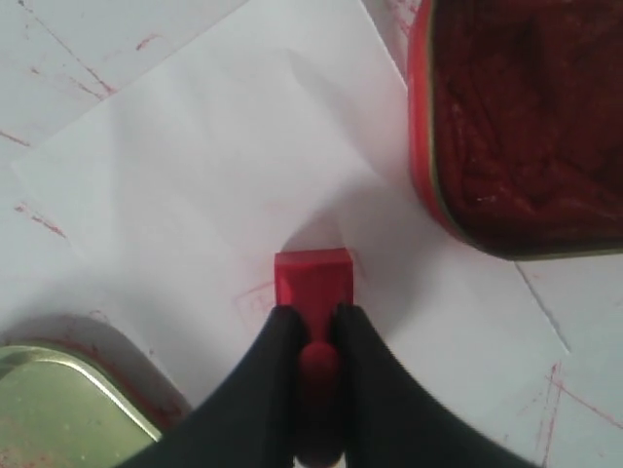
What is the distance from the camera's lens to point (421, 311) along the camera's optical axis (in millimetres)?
133

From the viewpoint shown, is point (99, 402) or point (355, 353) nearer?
point (355, 353)

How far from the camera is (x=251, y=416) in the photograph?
7.1 cm

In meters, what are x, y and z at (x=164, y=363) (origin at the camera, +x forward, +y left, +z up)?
(0.128, 0.039, -0.040)

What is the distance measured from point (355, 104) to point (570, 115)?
5.3 centimetres

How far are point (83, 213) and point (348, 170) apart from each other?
6.7 cm

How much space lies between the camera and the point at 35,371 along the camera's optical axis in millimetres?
124

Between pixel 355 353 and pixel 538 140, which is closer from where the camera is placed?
pixel 355 353

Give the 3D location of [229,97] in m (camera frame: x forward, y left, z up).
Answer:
(0.118, 0.020, 0.028)

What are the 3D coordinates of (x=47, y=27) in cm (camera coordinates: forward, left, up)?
(11.2, 6.1, 4.2)

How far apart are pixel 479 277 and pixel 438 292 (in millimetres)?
12

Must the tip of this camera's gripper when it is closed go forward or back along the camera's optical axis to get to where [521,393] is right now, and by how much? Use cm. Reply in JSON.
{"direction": "forward", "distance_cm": 2.0}

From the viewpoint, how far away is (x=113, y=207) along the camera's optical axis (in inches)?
4.72

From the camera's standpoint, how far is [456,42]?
0.119 meters

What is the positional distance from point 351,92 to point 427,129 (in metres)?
0.021

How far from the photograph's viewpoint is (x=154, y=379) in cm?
12.9

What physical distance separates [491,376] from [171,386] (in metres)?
0.089

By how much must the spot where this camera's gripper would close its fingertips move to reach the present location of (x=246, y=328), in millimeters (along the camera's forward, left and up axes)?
(9, 19, 1)

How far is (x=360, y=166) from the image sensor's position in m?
0.125

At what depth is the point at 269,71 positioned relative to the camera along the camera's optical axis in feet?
0.388

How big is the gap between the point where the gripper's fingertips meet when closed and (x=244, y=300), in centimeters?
2.2

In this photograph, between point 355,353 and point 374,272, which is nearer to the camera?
point 355,353

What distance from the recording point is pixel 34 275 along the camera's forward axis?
121 millimetres

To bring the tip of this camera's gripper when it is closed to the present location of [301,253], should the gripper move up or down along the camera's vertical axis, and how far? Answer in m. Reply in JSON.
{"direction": "up", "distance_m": 0.021}
